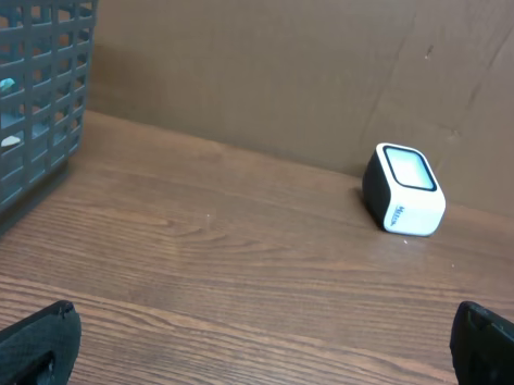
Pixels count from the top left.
> Self-check: in my camera frame, up or down to aim at the grey basket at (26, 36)?
up
> Distance from the jaw tips to the grey basket along the approach axis? (Unit: cm)
approx. 20.0cm
> The grey basket: left or right of the hand?
left
